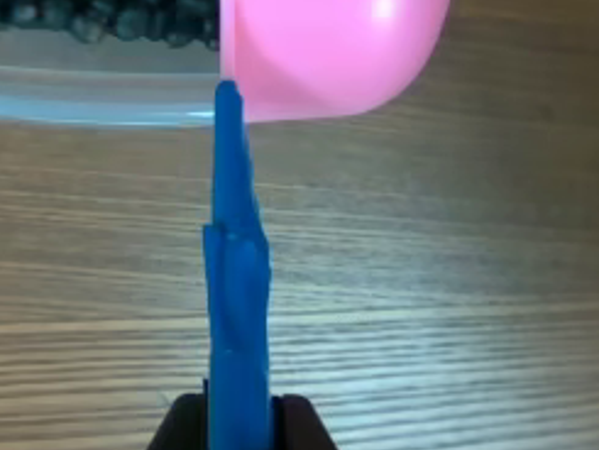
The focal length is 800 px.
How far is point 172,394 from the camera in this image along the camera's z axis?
12.32 inches

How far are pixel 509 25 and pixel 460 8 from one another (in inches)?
0.92

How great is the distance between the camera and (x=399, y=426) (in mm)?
363

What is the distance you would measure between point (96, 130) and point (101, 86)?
0.077 meters

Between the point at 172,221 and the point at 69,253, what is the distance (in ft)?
0.122

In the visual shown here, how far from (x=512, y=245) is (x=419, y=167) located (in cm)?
6.2

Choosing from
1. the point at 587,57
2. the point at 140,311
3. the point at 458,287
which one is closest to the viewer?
the point at 140,311

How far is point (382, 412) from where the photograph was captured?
355mm

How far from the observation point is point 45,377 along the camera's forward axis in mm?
289

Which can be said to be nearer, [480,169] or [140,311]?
[140,311]

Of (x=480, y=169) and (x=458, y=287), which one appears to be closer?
(x=480, y=169)

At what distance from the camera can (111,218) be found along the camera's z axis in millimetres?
272

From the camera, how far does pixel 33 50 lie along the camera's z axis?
0.613ft

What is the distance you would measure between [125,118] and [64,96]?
16mm

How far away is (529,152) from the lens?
324 millimetres

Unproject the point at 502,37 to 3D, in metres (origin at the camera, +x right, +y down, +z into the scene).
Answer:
(0.076, -0.070, 0.297)

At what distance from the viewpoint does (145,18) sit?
0.667 ft

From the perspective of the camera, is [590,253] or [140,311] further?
[590,253]

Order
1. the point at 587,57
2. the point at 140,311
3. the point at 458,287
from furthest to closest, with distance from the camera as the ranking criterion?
1. the point at 458,287
2. the point at 587,57
3. the point at 140,311

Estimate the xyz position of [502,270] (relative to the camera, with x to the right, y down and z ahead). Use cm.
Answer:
(8.5, 1.8, 34.5)

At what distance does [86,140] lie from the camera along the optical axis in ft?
0.843

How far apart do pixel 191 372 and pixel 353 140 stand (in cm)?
10.9

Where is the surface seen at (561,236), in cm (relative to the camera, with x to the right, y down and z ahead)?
(11.1, 0.4, 34.9)
